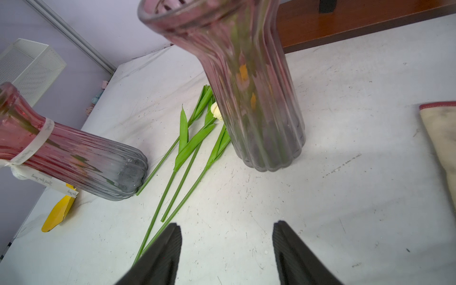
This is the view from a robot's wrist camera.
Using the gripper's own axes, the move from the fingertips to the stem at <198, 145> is 5.4 centimeters left, 6.2 centimeters down and 21.1 centimeters forward.
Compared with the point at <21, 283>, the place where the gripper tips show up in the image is higher.
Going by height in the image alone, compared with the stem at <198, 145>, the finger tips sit lower.
